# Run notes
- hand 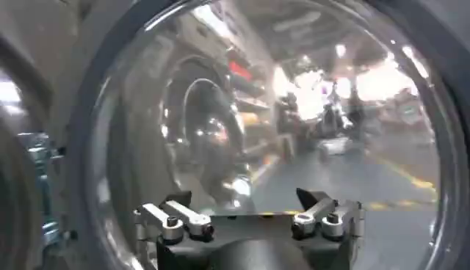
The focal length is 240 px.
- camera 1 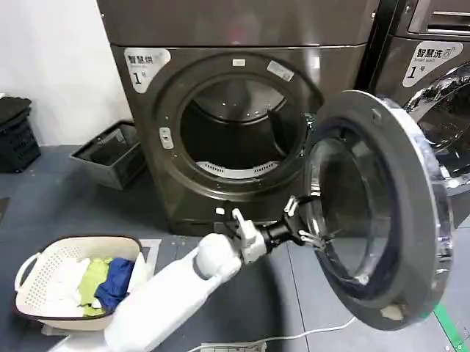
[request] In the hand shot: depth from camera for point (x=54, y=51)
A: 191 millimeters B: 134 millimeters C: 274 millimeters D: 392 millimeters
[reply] D: 392 millimeters
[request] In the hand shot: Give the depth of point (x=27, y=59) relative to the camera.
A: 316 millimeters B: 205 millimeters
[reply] A: 316 millimeters
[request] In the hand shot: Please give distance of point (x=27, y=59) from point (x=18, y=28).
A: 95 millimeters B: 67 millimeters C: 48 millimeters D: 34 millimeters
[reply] B: 67 millimeters
